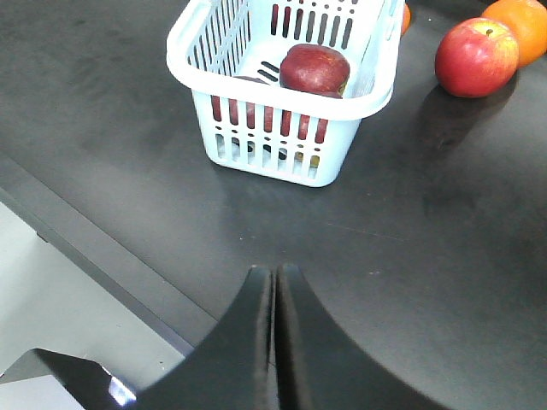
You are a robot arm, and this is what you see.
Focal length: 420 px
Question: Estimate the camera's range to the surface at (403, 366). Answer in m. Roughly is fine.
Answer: 0.37

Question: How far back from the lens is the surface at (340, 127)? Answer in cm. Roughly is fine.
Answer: 38

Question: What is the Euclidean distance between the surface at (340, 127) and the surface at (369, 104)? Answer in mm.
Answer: 42

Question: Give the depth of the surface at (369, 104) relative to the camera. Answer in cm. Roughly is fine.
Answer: 34

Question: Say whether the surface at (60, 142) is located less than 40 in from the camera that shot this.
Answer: yes

